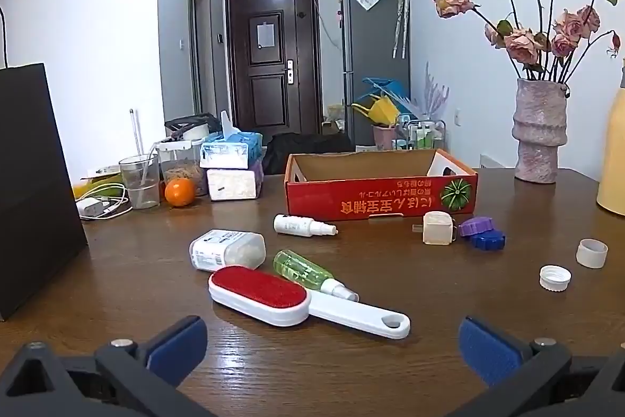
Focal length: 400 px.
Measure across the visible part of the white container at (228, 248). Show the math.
Physical span ≈ 10.1 cm
Opposite edges: (189, 252), (265, 246)
Span in the image = √((265 − 189)² + (252 − 246)²) = 76 px
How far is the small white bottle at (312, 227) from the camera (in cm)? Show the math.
Physical span ≈ 10.0 cm
Opposite edges: (274, 223), (337, 230)
Span in the image = √((337 − 274)² + (230 − 223)²) = 63 px
Distance = focal length × physical span ÷ span in the image = 400 × 10.0 ÷ 63 = 63.5 cm
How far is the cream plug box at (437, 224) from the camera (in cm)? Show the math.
Physical span ≈ 5.1 cm
Opposite edges: (437, 211), (437, 245)
Span in the image = 245 − 211 = 34 px
Distance = focal length × physical span ÷ span in the image = 400 × 5.1 ÷ 34 = 60.0 cm
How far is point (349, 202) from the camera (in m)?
0.65
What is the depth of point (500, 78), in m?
1.53
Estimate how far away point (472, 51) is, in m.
1.80
